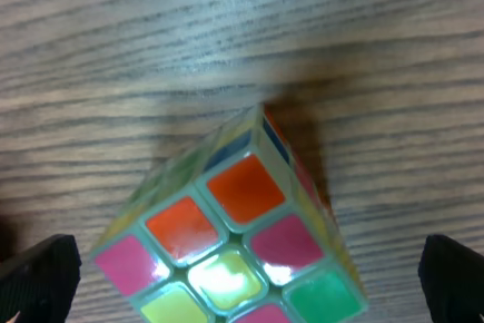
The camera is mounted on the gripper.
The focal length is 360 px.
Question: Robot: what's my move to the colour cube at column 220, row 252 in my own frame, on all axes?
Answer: left 0.6 centimeters, up 0.1 centimeters and forward 0.0 centimeters

